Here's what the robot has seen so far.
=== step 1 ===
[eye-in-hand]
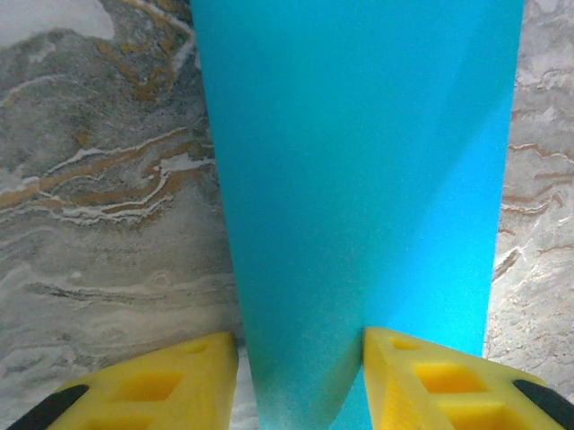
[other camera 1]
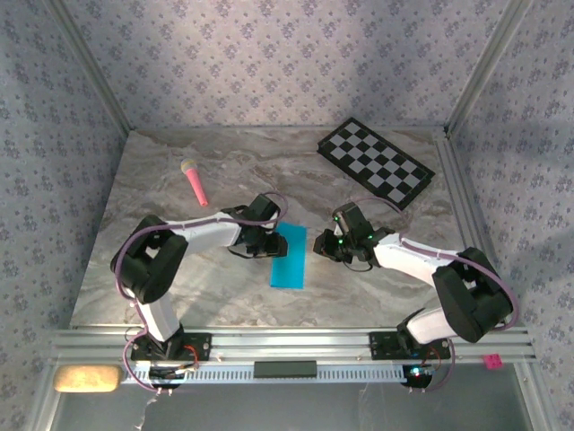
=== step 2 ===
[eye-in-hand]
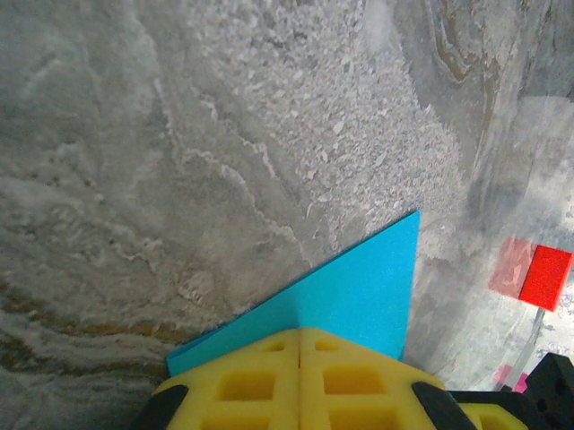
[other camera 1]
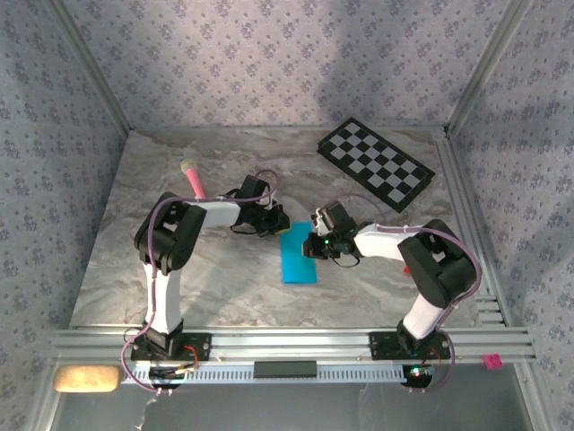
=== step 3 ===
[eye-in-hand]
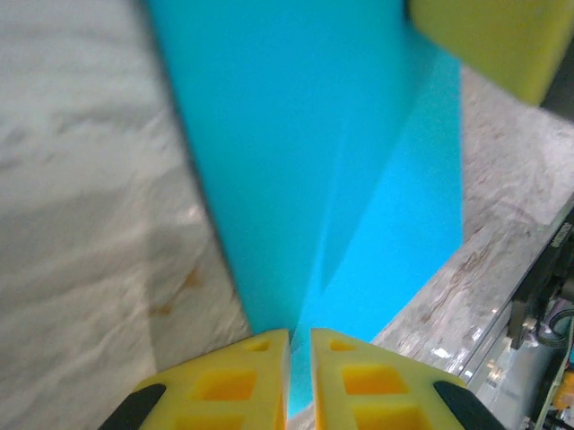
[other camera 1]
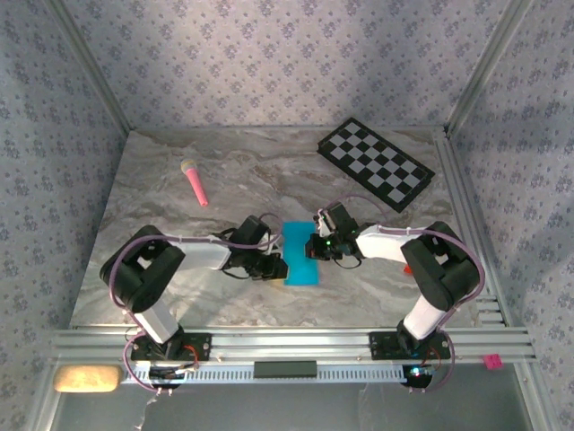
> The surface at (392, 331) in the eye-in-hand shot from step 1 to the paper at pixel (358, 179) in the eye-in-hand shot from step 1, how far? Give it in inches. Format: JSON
{"value_in": 1.5}
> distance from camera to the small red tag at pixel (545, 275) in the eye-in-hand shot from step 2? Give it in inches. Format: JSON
{"value_in": 13.6}
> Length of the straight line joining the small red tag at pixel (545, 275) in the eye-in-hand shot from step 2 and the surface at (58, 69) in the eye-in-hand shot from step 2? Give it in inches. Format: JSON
{"value_in": 16.5}
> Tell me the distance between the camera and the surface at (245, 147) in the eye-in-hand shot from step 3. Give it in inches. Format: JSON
{"value_in": 2.7}
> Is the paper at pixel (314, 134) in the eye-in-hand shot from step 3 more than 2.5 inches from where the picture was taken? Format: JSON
{"value": true}
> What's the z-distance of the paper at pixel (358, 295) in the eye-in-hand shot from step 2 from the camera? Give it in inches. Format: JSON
{"value_in": 4.4}
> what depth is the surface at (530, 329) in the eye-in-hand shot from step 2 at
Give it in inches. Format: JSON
{"value_in": 20.4}
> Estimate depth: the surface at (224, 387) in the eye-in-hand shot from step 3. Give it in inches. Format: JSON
{"value_in": 2.8}
